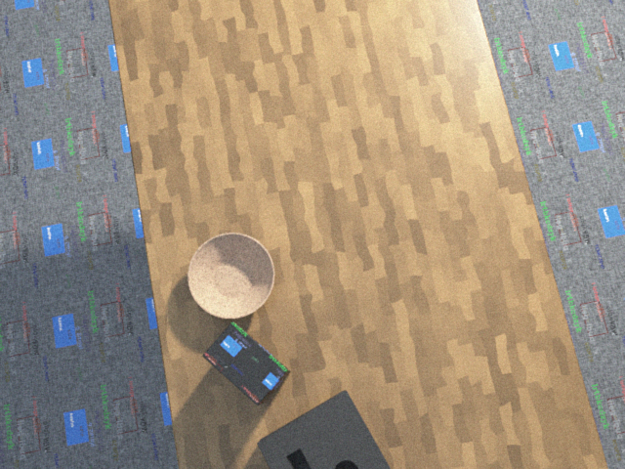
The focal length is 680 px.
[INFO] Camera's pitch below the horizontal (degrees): 78
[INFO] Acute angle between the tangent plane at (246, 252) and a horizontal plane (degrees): 42
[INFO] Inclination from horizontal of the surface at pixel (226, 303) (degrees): 41
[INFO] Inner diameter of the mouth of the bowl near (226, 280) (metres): 0.108
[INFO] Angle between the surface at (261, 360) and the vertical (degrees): 90
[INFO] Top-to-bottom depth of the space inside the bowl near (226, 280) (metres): 0.028
